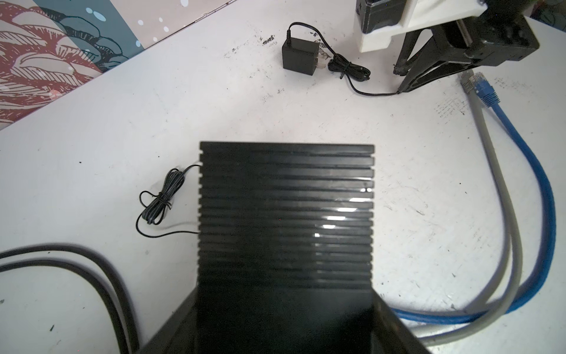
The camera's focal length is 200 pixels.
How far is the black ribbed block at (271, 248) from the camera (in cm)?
7.1
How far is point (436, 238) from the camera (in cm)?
20.3
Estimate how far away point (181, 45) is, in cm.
36.2
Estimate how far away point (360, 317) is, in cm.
7.0
